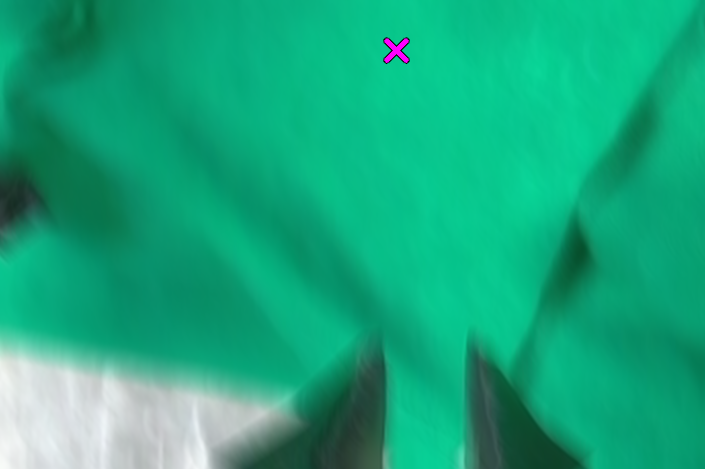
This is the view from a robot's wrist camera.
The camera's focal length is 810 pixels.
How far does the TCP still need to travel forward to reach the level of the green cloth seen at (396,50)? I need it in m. About 0.074 m.
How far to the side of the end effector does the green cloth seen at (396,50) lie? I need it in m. Left: 0.008 m.
